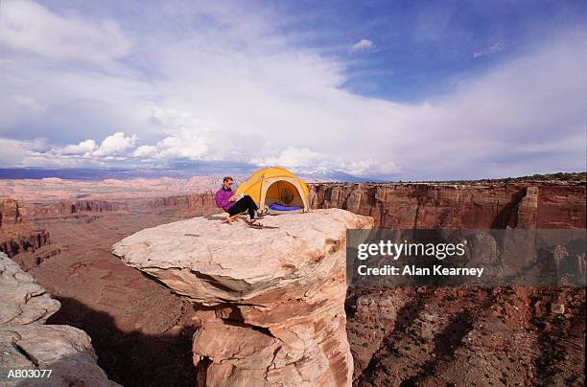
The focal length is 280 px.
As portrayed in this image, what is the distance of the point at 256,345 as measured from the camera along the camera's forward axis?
424 inches

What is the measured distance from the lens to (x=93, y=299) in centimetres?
4450

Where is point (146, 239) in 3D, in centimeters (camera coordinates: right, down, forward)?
(-531, 164, 1023)

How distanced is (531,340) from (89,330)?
4586cm

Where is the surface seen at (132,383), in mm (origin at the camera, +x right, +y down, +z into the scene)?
(-14109, 16720, 24906)

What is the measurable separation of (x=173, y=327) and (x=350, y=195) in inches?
1218

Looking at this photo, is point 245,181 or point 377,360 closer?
point 245,181

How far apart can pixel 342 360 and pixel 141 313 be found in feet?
117

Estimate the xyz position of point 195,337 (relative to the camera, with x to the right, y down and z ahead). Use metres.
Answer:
(-4.16, 6.11, 12.00)

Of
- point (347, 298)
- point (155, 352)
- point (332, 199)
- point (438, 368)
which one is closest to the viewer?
point (438, 368)

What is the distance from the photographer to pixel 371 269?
4038 centimetres

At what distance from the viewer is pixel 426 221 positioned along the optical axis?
36.4 meters

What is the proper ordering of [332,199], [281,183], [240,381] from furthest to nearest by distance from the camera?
1. [332,199]
2. [281,183]
3. [240,381]

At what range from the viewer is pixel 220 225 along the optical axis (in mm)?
11469

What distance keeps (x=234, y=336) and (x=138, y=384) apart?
20.6 meters

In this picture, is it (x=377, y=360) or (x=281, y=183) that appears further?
(x=377, y=360)

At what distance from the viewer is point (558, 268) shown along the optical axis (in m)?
24.7

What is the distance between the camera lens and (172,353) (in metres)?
28.3

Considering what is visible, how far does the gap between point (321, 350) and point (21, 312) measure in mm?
19846

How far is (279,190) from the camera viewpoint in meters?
18.3

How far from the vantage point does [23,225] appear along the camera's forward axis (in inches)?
3095

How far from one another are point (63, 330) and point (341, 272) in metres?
13.9

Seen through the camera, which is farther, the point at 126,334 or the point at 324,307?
the point at 126,334
